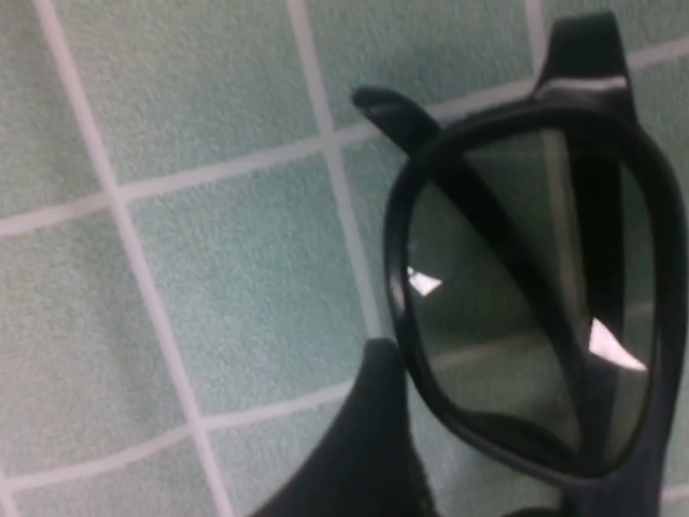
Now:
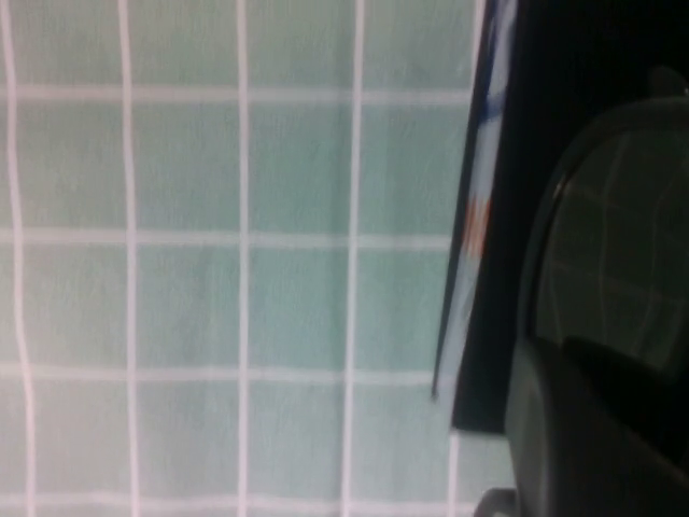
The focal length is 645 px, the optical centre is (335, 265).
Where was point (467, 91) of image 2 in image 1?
out of view
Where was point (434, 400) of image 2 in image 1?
out of view
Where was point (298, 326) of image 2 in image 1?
out of view
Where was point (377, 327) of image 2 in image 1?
out of view
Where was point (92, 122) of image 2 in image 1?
out of view
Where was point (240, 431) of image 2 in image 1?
out of view
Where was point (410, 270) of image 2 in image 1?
out of view
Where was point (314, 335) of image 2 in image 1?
out of view
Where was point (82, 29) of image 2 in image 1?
out of view
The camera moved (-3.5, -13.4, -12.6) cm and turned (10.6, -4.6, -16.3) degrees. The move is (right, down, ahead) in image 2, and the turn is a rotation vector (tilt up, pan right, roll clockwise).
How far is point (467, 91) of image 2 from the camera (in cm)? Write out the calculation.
Match in image 1: out of view, so can't triangulate
Estimated depth: about 21.9 cm
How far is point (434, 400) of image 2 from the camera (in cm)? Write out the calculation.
Match in image 1: out of view, so can't triangulate
Estimated depth: about 23.4 cm
